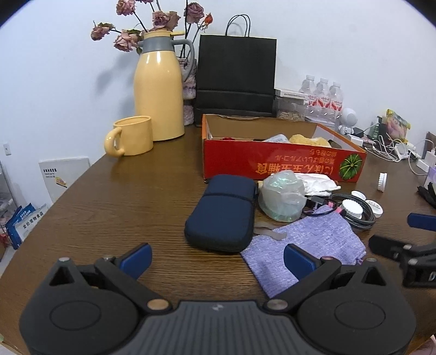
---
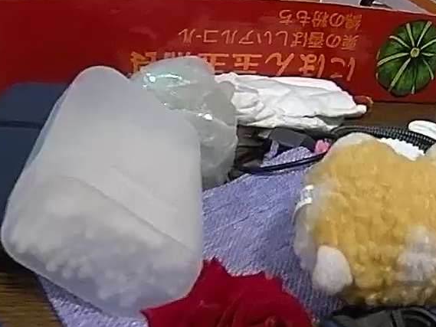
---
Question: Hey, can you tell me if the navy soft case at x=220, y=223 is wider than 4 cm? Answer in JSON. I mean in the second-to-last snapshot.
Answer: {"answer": true}

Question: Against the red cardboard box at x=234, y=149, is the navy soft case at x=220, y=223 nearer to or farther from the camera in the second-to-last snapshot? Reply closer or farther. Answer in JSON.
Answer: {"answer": "closer"}

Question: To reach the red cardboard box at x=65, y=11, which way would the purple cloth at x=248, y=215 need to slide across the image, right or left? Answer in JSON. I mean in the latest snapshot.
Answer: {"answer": "left"}

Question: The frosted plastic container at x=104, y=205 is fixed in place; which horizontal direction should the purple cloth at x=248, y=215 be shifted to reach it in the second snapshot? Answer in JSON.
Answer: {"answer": "left"}

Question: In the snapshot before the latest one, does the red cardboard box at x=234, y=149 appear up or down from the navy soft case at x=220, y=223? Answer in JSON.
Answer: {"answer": "up"}

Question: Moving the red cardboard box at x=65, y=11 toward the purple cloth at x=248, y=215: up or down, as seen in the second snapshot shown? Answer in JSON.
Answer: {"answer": "down"}

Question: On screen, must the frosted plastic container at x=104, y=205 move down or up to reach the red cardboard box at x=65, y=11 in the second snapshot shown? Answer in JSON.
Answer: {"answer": "up"}

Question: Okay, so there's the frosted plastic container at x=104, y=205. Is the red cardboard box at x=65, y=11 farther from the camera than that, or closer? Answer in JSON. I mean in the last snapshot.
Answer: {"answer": "farther"}

